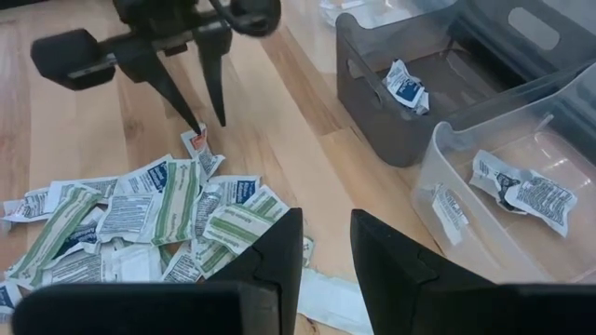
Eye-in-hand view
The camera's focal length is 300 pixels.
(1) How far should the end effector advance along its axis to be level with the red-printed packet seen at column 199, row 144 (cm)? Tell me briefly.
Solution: Something like 18.8 centimeters.
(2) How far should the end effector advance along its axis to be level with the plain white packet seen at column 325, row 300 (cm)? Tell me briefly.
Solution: Something like 7.7 centimeters.
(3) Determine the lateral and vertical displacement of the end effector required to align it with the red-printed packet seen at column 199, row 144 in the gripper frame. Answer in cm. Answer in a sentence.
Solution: Move 10.7 centimeters left and 2.5 centimeters down.
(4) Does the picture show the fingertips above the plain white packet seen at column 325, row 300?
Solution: Yes.
